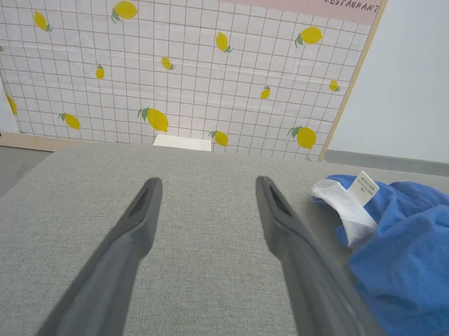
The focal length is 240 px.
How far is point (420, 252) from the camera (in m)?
0.179
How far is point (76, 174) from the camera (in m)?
0.352
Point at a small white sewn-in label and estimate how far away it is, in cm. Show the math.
Pixel: (364, 188)
Endpoints: (354, 180), (372, 197)
Apparent size = sqrt((372 - 354)^2 + (197 - 180)^2) = 25 px
Real size: about 2.3 cm
Distance from the camera = focal length * real size / apparent size = 240 * 2.3 / 25 = 22.1 cm
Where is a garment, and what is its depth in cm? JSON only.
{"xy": [426, 255], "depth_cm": 17.8}
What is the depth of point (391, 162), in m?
1.173
